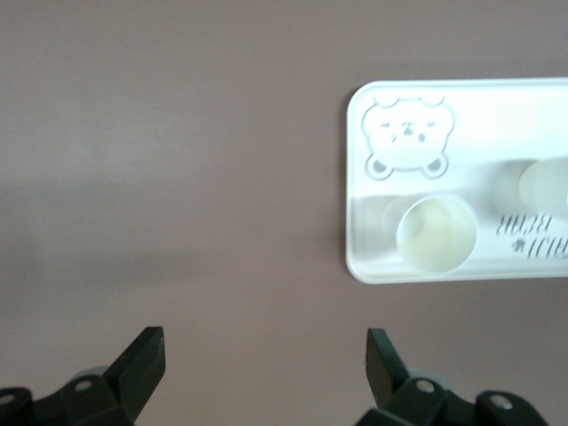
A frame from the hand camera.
Prompt: Which way, left or right, should you tell someone standing behind the camera and facing the same way to turn so the cup at x=543, y=182 is straight ahead?
Response: right

Prompt: If you had to point to where the tray at x=482, y=129 isn't, would you point right or left of centre?
Response: left

